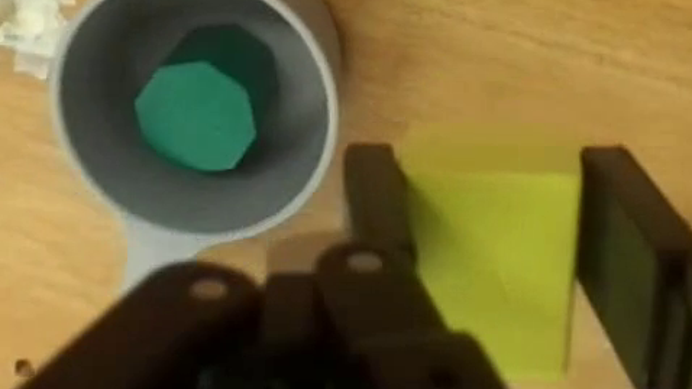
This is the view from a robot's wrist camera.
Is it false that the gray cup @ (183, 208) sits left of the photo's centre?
No.

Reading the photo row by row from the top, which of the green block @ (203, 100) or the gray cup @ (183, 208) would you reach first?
The green block.

